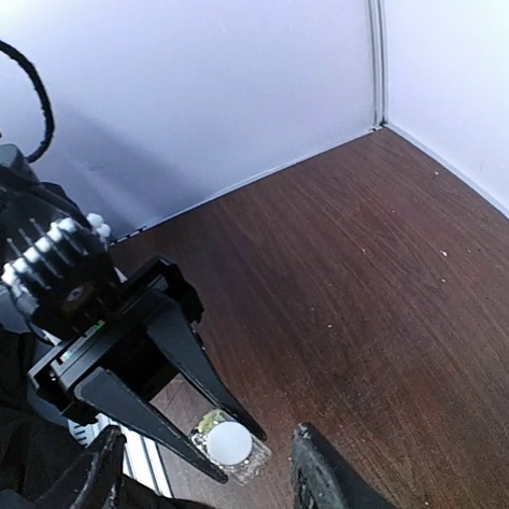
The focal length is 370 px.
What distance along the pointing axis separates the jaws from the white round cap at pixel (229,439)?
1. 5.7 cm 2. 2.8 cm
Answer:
2
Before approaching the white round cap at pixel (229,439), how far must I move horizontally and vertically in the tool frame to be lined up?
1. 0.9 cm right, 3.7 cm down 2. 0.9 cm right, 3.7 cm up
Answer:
1
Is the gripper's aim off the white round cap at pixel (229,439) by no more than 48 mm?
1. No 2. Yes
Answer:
2
